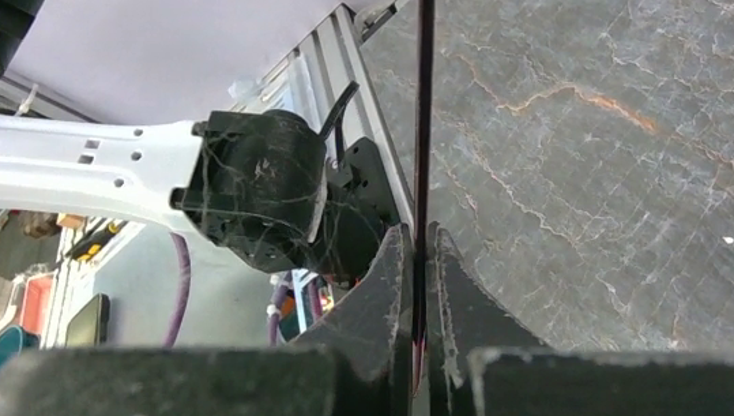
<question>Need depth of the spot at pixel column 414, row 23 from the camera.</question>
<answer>Somewhere near 535 mm.</answer>
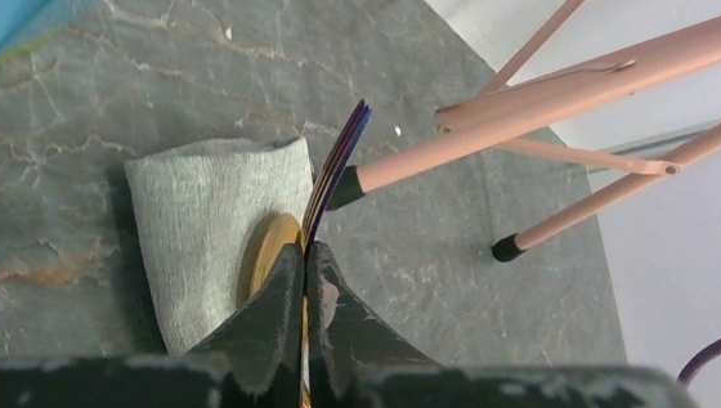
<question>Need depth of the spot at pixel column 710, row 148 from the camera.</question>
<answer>Somewhere near 360 mm.</answer>
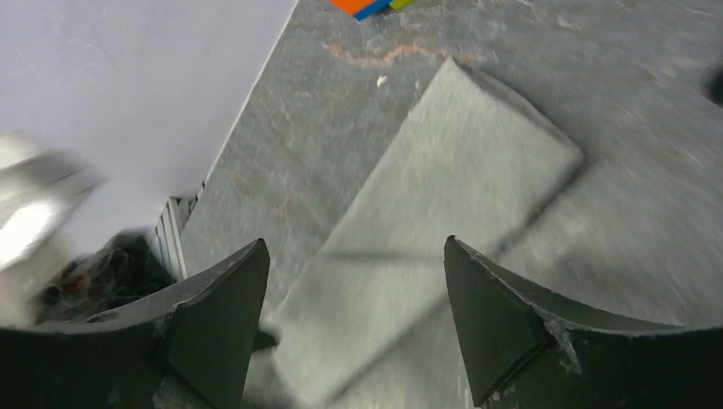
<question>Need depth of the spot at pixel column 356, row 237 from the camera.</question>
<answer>Somewhere near 291 mm.</answer>
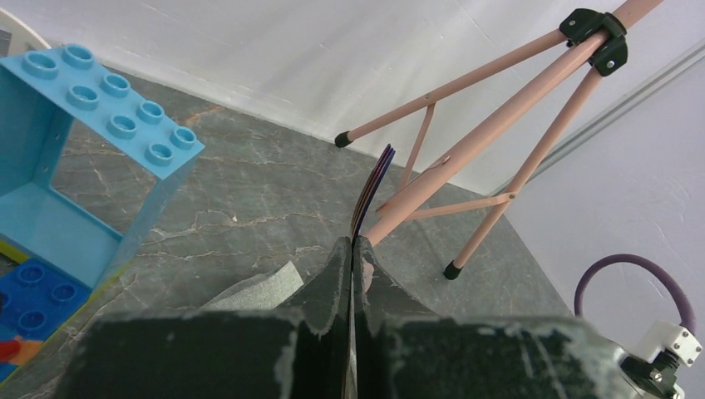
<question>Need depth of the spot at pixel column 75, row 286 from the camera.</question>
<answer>Somewhere near 172 mm.</answer>
